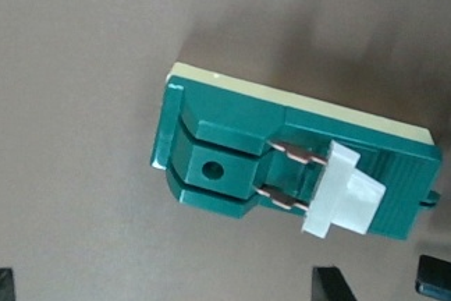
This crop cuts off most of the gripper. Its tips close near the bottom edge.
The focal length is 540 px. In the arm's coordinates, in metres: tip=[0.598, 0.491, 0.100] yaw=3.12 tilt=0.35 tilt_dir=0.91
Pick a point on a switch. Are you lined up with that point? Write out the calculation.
Switch: pixel (230, 138)
Where the gripper would land: (200, 186)
Gap right in the image ≈ 0.012 m
Gap up in the image ≈ 0.022 m
Image right, in the arm's axes = (cos(yaw), sin(yaw)) = (cos(3.12), sin(3.12)) = (-1.000, 0.022)
Image up, in the arm's axes = (-sin(yaw), cos(yaw)) = (-0.022, -1.000)
Move = gap right × image right + gap up × image up = 0.012 × (-1.000, 0.022) + 0.022 × (-0.022, -1.000) = (-0.012, -0.022) m
Target = tip + move = (0.598, 0.491) + (-0.012, -0.022) = (0.586, 0.469) m
Distance to move = √((-0.012)² + (-0.022)²) = 0.025 m
Lined up (within 0.02 m)? 0.025 ≥ 0.02, so no
